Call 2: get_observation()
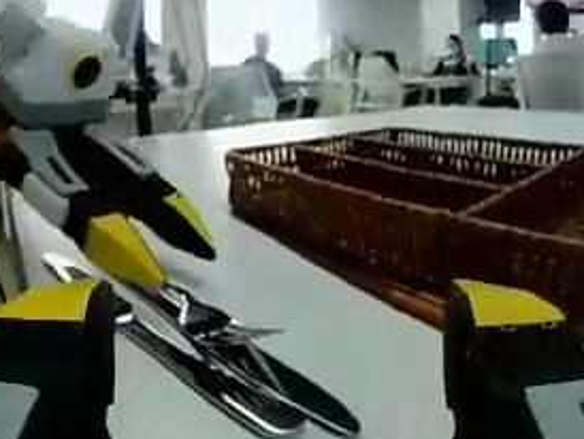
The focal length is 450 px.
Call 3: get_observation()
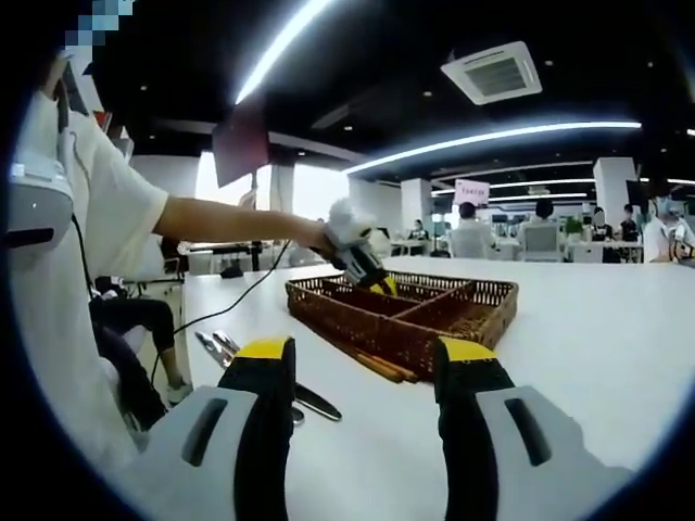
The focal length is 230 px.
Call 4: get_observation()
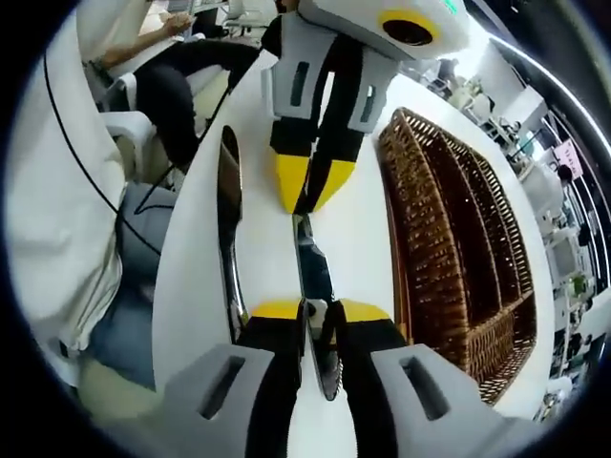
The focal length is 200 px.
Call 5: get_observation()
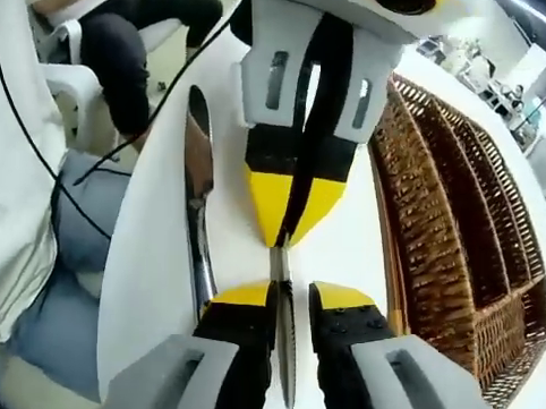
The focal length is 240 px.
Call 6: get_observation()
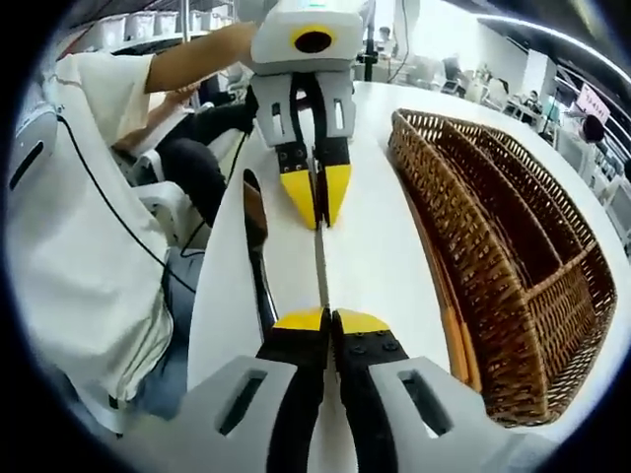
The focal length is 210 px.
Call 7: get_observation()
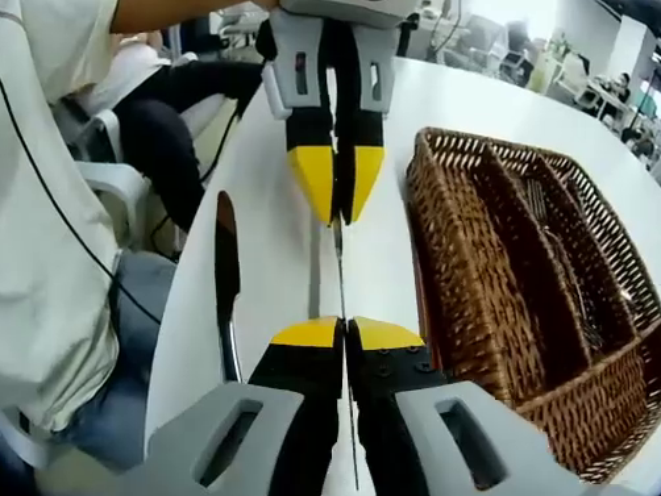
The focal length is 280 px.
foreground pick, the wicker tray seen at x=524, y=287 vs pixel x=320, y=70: Pixel x=320, y=70
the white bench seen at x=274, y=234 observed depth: 21.9 centimetres
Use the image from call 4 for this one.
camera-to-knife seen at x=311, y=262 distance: 13.8 centimetres
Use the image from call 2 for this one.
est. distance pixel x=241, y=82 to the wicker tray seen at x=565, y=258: 377.7 centimetres
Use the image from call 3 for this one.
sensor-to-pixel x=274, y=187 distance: 440.7 centimetres
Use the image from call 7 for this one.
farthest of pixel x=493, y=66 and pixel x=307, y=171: Pixel x=493, y=66
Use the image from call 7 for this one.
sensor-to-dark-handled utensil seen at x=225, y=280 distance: 19.0 centimetres
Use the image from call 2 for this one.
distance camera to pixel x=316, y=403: 16.9 centimetres
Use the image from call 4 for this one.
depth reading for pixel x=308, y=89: 9.7 centimetres
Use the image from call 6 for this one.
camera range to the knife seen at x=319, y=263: 14.6 centimetres
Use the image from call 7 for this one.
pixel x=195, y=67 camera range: 77.5 centimetres
